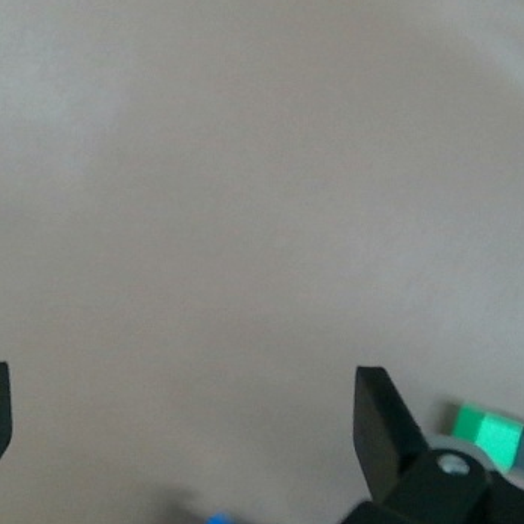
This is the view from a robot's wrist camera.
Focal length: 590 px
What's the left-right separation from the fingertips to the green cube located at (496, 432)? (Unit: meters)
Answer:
It's 0.239 meters to the right.
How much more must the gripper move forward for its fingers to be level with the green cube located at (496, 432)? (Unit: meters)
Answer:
Looks like 0.306 meters.
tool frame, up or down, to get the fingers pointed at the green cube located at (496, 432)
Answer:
Move down.
